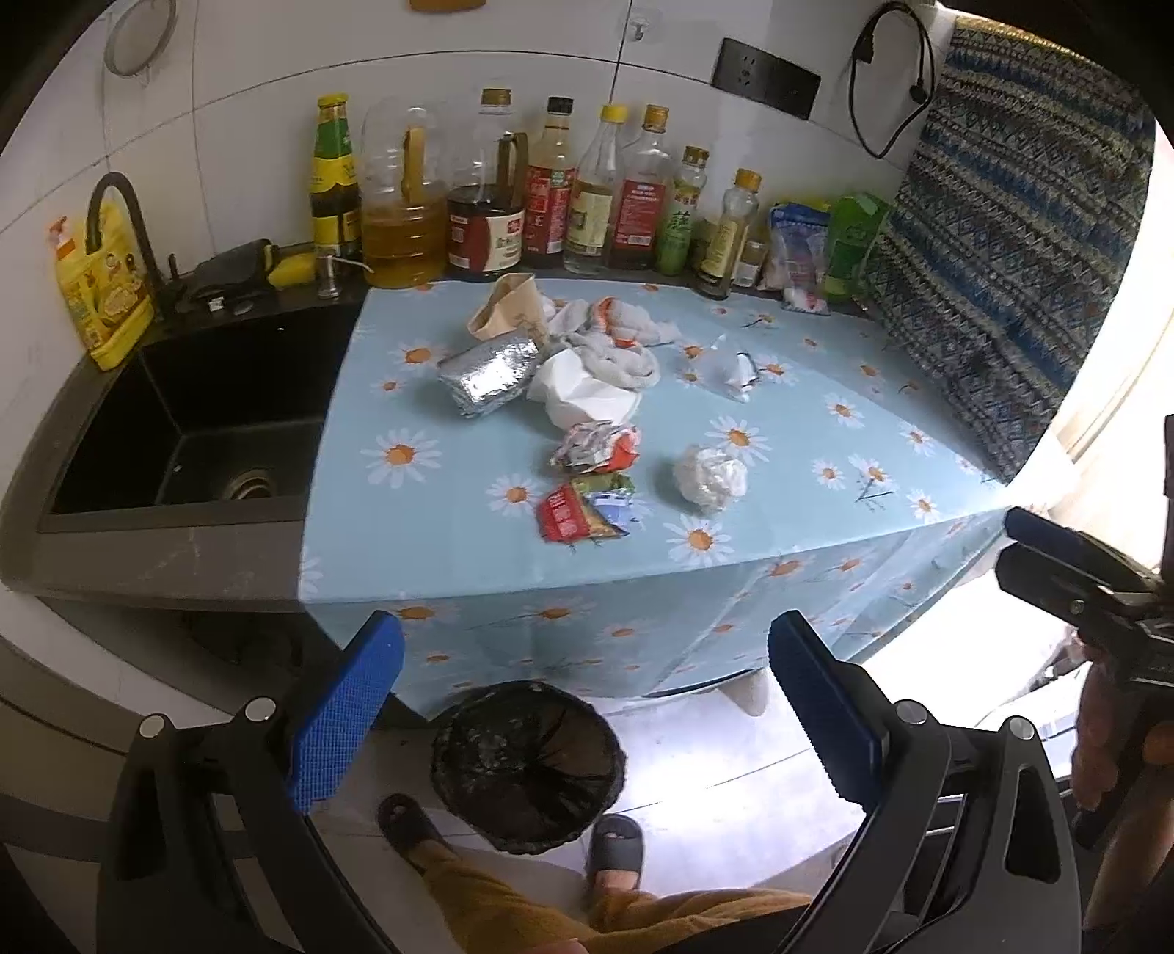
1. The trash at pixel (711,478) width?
5.4 centimetres
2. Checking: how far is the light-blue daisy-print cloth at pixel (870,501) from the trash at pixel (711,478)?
20.7 centimetres
